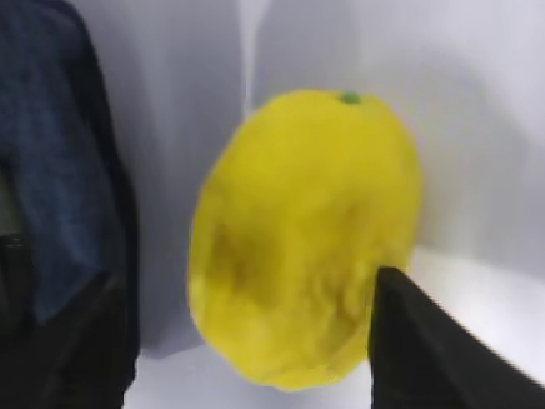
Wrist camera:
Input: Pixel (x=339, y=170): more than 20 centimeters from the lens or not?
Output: No.
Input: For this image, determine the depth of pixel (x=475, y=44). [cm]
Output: Close to 14 centimeters.
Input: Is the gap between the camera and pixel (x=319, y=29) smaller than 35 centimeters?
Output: Yes.
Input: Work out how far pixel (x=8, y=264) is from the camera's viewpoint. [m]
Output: The depth is 0.18 meters.
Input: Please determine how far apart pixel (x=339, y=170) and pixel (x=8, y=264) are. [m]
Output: Somewhere around 0.12 meters.
